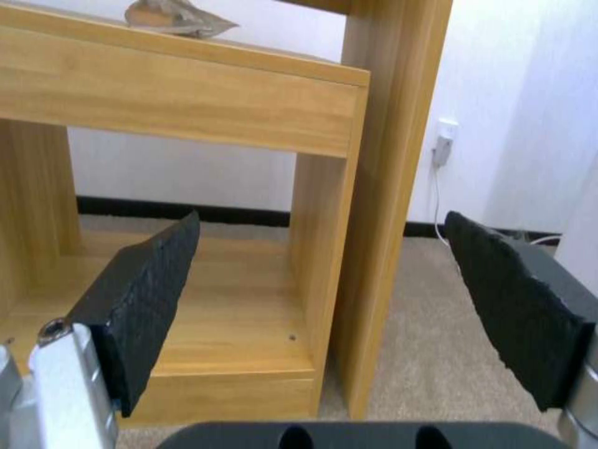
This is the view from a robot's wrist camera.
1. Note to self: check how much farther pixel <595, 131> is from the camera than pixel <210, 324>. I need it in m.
0.664 meters
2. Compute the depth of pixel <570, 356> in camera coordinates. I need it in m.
0.073 meters
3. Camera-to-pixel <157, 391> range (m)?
0.515 meters
